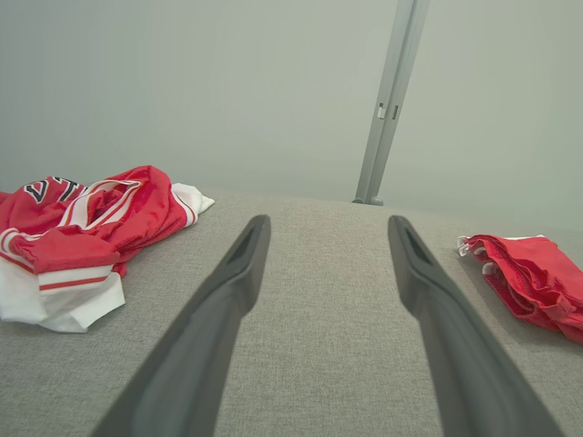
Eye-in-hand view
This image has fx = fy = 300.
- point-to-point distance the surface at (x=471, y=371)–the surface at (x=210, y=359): 2in
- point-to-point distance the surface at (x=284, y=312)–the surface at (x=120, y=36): 29in
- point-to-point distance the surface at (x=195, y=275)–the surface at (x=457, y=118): 30in
